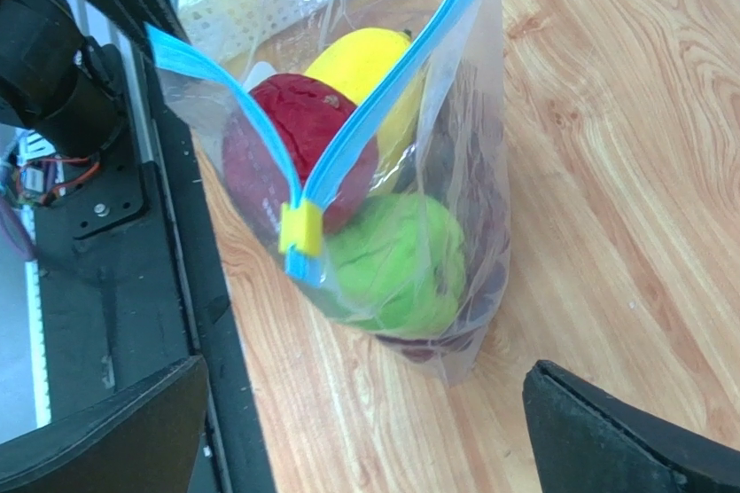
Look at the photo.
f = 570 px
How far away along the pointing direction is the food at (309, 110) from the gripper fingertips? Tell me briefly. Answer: I'd say 11.5 cm.
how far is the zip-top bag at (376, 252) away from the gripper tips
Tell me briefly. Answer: The zip-top bag is 7.2 cm away.
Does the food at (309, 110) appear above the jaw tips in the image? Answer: Yes.
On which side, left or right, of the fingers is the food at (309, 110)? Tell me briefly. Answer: Hmm, left.
